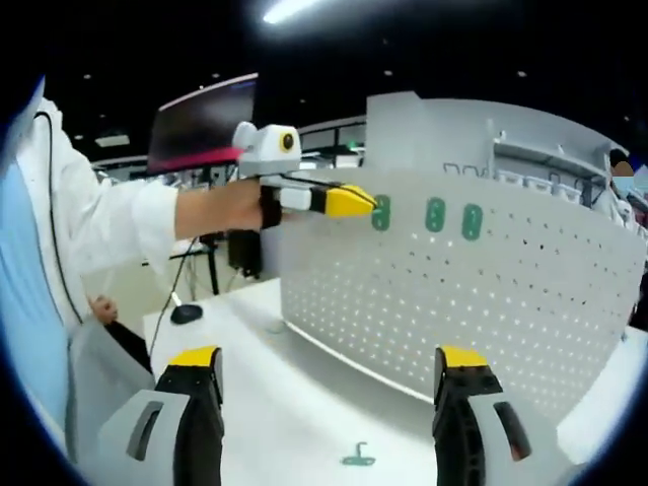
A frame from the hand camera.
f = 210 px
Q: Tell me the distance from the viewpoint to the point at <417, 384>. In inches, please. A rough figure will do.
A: 12 inches
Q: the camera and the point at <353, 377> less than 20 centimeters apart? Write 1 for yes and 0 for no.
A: 0
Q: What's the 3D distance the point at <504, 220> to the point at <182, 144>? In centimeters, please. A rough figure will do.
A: 99 centimeters
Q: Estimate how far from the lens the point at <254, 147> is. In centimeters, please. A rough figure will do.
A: 23 centimeters
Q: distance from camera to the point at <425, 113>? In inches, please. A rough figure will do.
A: 87 inches
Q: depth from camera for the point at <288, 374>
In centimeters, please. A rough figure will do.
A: 35 centimeters
